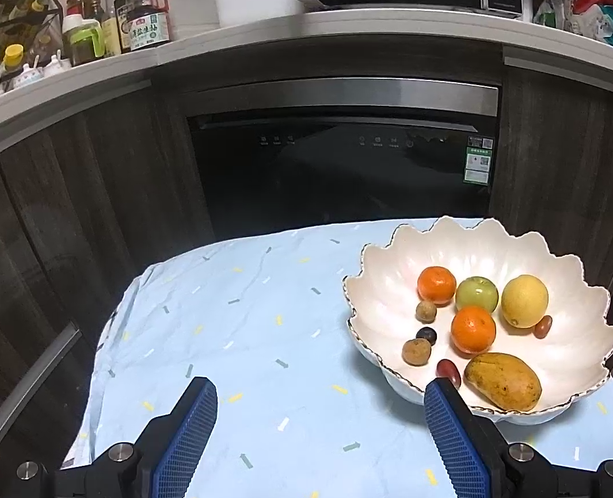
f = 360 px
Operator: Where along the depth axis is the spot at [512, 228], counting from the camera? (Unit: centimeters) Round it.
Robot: around 57 cm
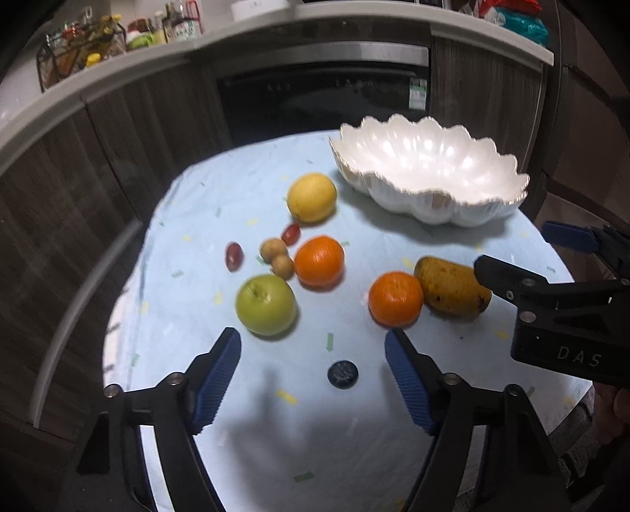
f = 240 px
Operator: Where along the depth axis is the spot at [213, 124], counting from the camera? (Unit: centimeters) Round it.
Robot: around 63 cm
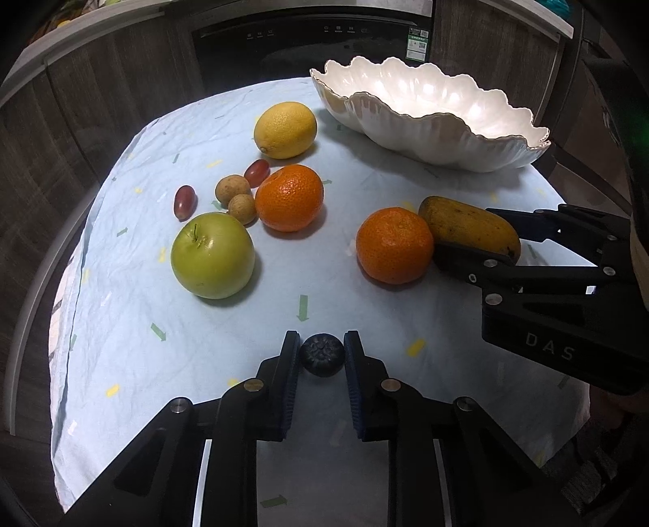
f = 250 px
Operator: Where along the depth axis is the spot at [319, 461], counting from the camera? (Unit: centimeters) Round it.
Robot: around 9 cm
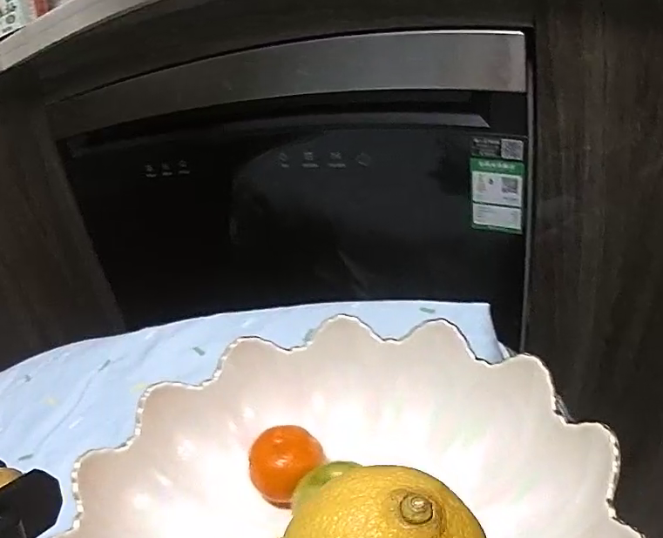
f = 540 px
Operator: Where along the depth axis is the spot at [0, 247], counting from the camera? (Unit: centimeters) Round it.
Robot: around 64 cm
